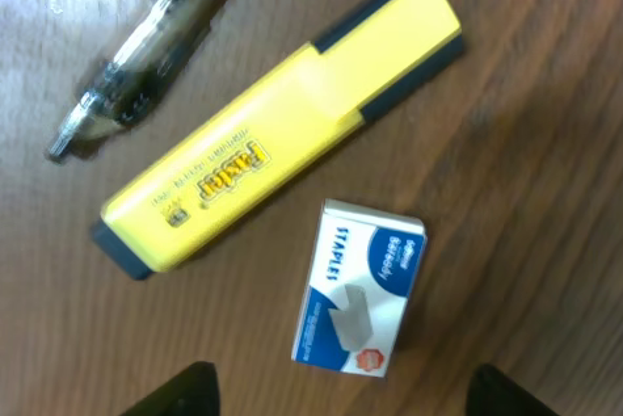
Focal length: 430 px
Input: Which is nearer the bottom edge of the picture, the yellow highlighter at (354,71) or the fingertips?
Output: The fingertips.
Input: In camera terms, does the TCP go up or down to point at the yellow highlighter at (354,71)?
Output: Up.
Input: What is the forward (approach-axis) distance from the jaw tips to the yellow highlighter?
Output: Roughly 44 millimeters.
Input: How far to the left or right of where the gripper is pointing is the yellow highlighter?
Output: Right by 5 millimeters.
